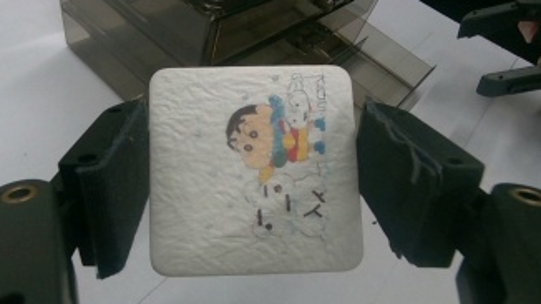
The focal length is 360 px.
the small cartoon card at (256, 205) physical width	2.1 in
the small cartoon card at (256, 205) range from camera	3.6 in
